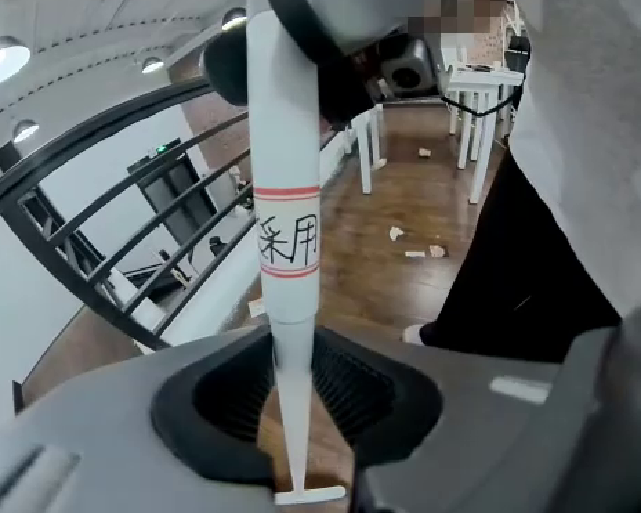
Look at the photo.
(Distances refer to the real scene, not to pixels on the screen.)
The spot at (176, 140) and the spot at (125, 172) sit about 2.0 m from each other.
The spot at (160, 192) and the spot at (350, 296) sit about 6.7 m from each other.
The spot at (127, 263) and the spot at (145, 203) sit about 1.8 m from each other.
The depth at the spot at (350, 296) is 1.0 m.
